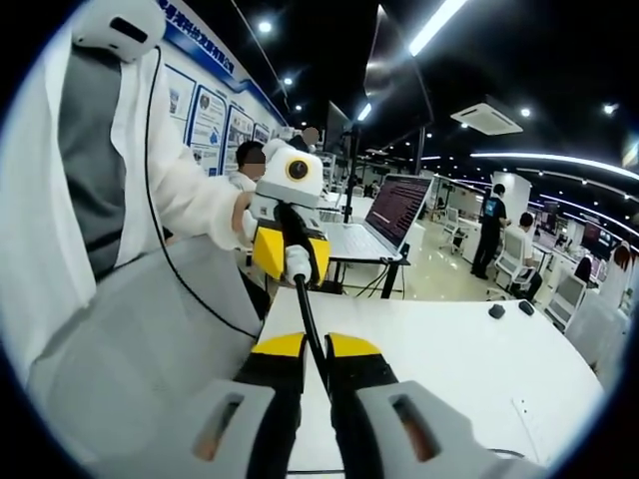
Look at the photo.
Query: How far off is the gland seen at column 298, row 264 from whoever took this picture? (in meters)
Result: Around 0.151 m.
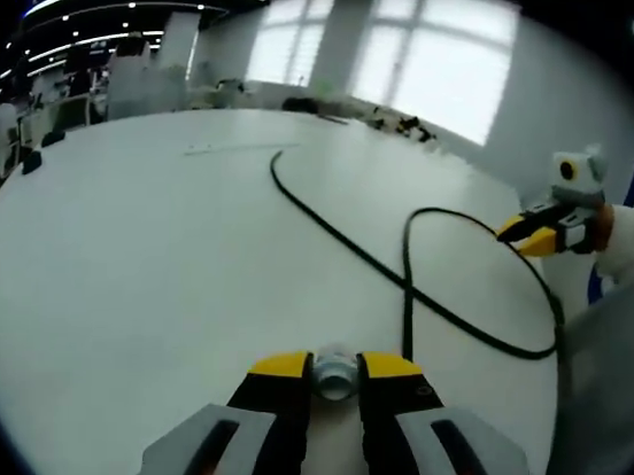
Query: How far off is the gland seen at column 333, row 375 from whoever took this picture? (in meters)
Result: Around 0.085 m.
